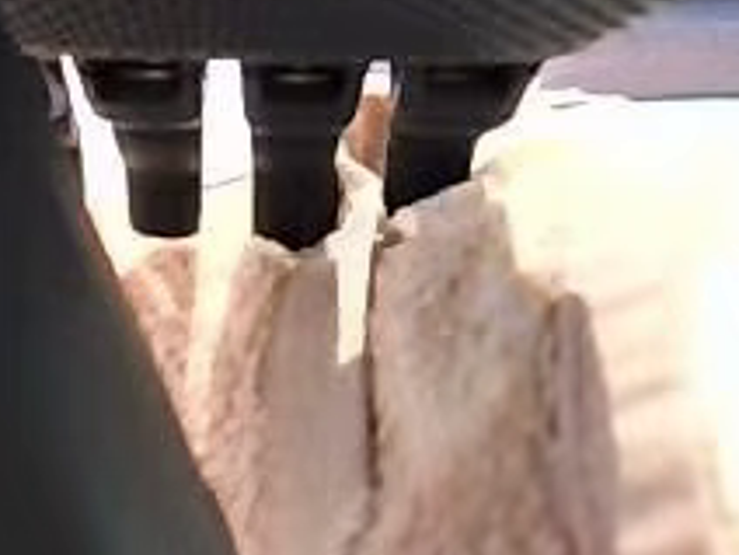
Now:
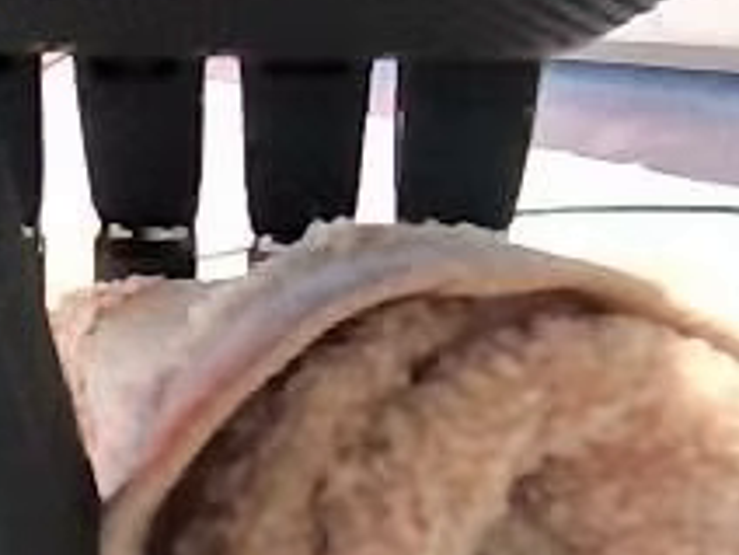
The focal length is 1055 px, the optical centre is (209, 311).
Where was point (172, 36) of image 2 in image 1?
on the gripper
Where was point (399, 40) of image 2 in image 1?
on the gripper
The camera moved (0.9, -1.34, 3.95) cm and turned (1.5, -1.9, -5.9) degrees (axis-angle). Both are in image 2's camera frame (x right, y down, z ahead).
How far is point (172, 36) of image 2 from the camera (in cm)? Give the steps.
Match in image 1: it moves with the camera, so can't triangulate
Depth by eye ≈ 8.0 cm
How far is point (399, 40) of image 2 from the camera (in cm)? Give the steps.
Match in image 1: it moves with the camera, so can't triangulate
Depth by eye ≈ 8.2 cm
